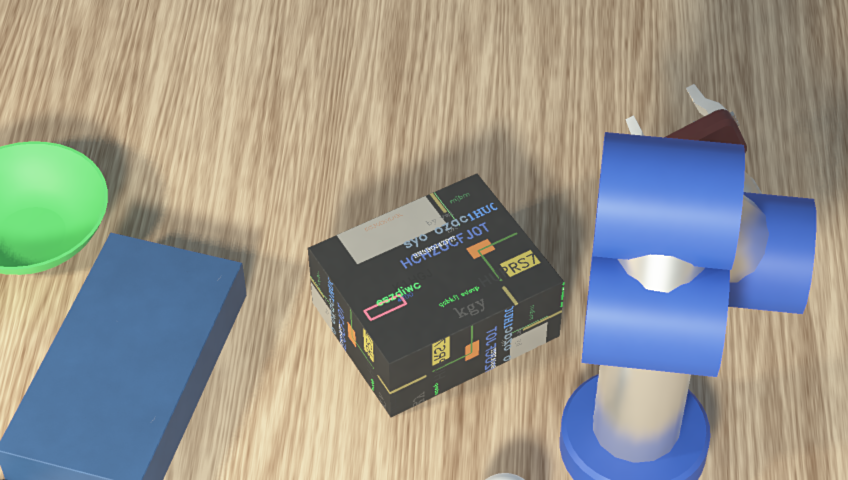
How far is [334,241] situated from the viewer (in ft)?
5.165

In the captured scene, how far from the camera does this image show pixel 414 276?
1549mm

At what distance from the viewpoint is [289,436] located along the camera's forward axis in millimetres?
1540

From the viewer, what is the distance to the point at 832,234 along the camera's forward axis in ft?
5.520

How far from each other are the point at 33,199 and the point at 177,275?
20.7 centimetres

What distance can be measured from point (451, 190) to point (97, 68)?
17.45 inches

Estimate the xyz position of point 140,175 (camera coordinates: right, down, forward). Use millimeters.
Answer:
(-278, -63, 1735)

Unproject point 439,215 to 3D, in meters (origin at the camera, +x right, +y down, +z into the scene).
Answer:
(0.014, -0.022, 1.593)

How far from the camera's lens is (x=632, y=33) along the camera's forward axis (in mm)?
1859

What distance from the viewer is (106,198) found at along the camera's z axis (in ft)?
5.423

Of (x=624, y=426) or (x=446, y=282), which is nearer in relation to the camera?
(x=624, y=426)

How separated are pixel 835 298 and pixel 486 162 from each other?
1.186 feet

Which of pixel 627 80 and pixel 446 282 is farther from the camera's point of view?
pixel 627 80

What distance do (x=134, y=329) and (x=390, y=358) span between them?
0.235 metres

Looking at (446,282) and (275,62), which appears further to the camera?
(275,62)

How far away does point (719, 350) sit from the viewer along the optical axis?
52.48 inches

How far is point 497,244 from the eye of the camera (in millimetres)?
1571
